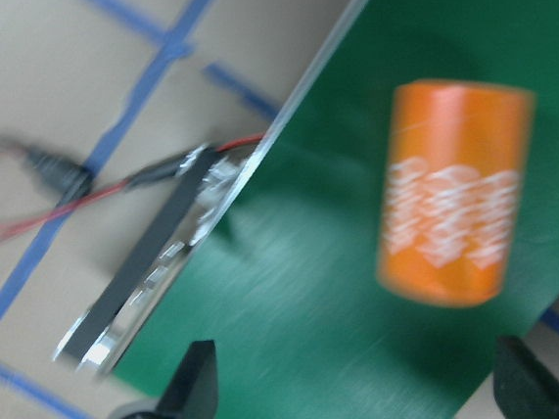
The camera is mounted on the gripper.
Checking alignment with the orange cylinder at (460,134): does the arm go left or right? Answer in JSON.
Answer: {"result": "right"}
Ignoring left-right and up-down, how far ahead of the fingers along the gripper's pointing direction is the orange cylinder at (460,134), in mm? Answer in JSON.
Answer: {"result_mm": 25}
